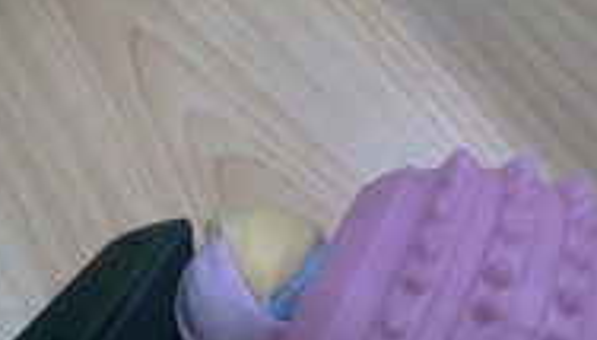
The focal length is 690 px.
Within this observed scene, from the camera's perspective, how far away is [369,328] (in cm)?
7.0

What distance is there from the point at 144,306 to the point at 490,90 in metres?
0.113

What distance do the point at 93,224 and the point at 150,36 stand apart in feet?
0.180

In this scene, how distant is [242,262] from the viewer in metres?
0.086

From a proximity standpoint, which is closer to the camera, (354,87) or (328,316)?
(328,316)

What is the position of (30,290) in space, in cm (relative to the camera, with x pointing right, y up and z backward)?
(-5.3, -2.5, -14.2)

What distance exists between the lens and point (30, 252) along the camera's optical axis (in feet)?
0.484

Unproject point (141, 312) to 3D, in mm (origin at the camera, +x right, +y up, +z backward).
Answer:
(-17, -16, -78)

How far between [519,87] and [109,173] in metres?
0.097

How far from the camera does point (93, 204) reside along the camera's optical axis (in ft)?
0.503

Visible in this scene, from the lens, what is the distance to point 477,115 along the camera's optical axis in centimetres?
16.1

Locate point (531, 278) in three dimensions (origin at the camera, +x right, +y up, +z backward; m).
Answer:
(0.024, -0.011, -0.069)

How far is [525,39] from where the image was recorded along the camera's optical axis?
6.86 inches

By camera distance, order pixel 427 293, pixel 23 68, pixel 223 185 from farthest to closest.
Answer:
1. pixel 23 68
2. pixel 223 185
3. pixel 427 293

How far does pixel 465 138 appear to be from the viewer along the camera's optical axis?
15.7 centimetres

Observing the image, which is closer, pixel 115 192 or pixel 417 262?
pixel 417 262

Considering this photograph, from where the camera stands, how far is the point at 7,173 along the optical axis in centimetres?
15.9

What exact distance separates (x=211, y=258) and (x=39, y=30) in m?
0.120

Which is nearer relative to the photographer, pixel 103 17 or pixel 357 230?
pixel 357 230

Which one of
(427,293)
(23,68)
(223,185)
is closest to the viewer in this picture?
(427,293)

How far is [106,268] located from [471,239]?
43 millimetres

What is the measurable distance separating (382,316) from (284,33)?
122 millimetres

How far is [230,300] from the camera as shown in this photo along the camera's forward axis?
8.3cm
